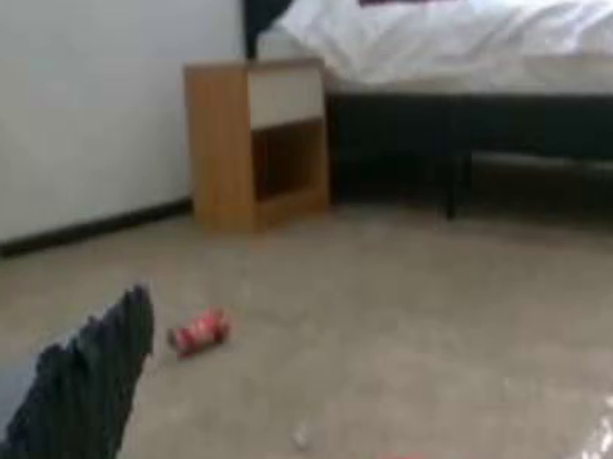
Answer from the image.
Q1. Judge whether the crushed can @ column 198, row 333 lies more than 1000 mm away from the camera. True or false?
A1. true

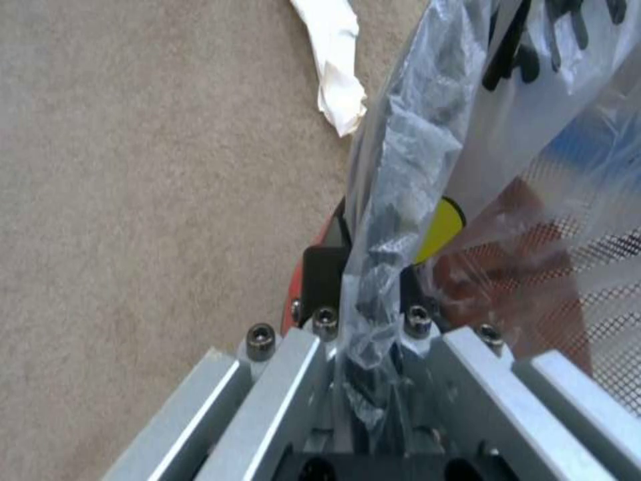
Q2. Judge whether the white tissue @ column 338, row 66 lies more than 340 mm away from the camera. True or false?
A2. true

